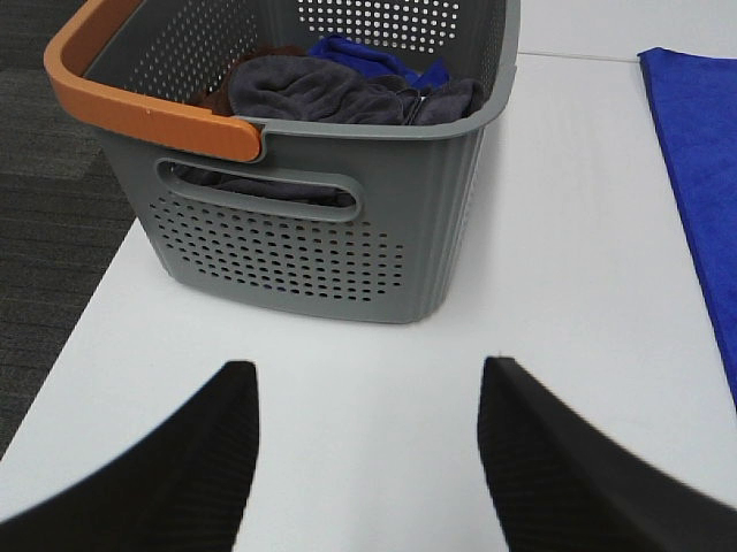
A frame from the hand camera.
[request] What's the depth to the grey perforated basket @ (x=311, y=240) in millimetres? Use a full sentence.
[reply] The grey perforated basket @ (x=311, y=240) lies at roughly 351 mm from the camera.
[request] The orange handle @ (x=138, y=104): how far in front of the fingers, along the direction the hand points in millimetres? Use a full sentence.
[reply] Along where the gripper points, the separation between its tips and the orange handle @ (x=138, y=104) is 194 mm.
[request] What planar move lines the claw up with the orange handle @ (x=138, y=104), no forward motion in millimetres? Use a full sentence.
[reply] The sideways and vertical offset from the gripper's axis to the orange handle @ (x=138, y=104) is 111 mm left and 40 mm up.
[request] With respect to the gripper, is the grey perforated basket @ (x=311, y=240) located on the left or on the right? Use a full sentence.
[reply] The grey perforated basket @ (x=311, y=240) is positioned to the gripper's left.
